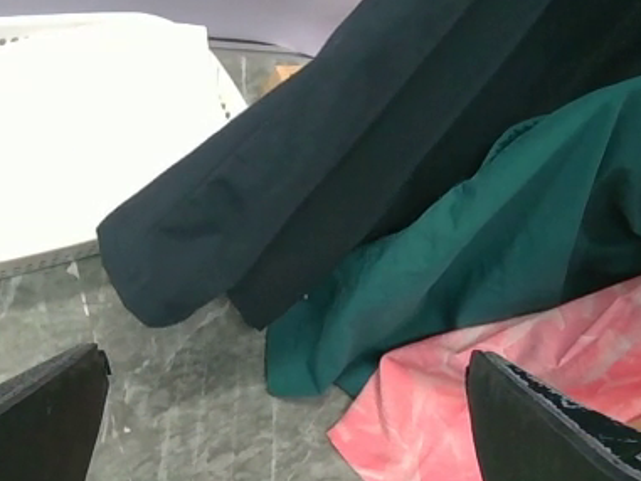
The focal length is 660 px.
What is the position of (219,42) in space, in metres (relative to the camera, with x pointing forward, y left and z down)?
(0.868, 0.131, -0.255)

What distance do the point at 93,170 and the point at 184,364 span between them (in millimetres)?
202

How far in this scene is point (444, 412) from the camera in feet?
1.930

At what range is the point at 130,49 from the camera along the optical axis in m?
0.688

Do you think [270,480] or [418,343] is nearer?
[418,343]

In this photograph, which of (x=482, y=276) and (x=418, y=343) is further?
(x=418, y=343)

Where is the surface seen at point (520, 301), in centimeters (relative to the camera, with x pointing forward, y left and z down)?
(49.7, -15.1, 4.7)

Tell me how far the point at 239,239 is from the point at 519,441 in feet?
0.960

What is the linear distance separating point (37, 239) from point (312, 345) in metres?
0.256

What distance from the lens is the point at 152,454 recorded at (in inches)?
22.08

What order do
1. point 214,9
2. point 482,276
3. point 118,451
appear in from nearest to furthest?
point 482,276
point 118,451
point 214,9

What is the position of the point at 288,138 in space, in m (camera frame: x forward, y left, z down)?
(0.362, 0.017, -0.055)

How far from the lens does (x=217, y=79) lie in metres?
0.712

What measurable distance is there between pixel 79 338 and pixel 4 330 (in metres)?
0.063

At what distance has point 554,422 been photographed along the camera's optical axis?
0.097 metres

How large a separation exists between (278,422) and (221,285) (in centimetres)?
27.6

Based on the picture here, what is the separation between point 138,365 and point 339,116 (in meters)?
0.350

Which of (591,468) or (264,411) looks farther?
(264,411)

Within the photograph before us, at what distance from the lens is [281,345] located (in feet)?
2.074

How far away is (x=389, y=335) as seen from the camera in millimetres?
562

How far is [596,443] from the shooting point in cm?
8.8

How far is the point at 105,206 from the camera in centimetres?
61.6

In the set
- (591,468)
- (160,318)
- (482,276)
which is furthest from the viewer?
(482,276)
